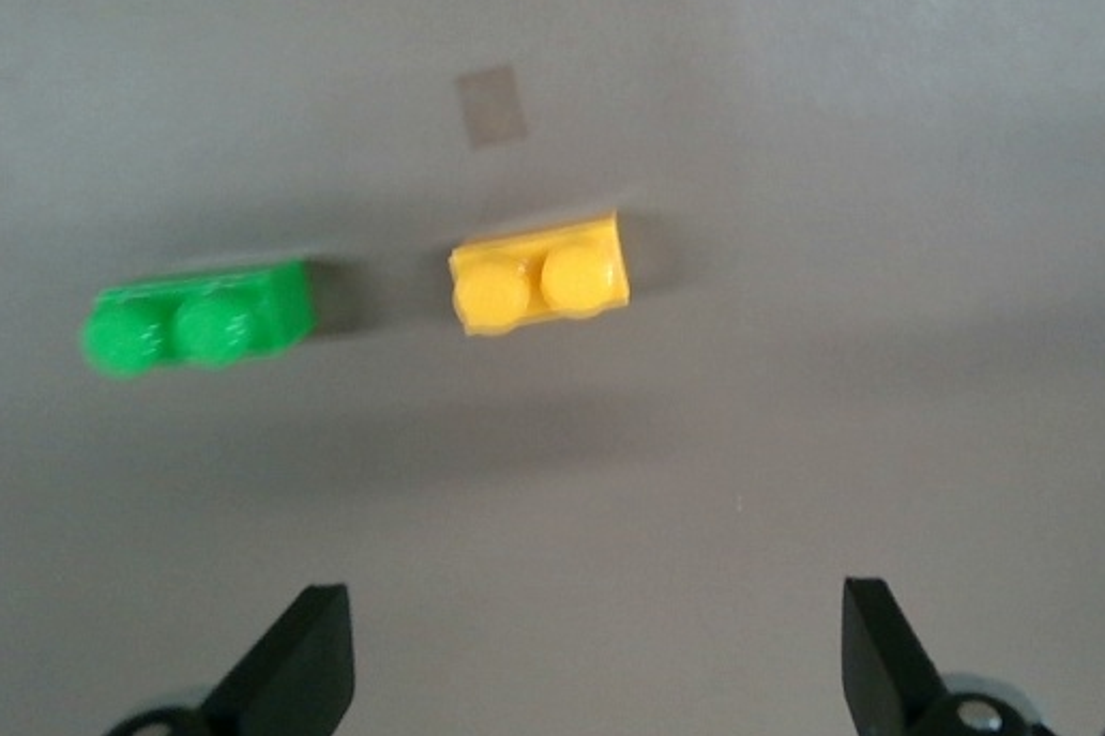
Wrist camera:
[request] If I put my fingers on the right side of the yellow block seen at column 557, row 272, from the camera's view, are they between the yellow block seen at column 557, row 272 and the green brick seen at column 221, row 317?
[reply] no
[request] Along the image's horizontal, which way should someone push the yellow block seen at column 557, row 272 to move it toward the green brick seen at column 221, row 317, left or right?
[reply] left
